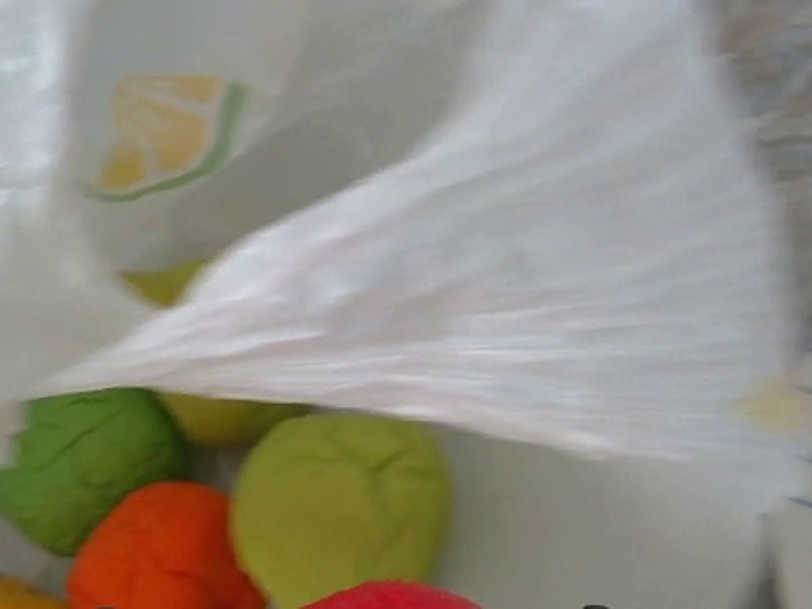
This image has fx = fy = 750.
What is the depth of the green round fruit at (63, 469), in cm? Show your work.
True size ≈ 6.6 cm
Edges: (0, 514), (161, 402)
Size in the image = √((161 − 0)² + (514 − 402)²) = 196 px
Depth = focal length × true size ÷ size in the image = 750 × 6.6 ÷ 196 = 25.3 cm
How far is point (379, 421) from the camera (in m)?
0.207
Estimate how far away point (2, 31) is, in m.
0.121
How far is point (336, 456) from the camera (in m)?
0.197
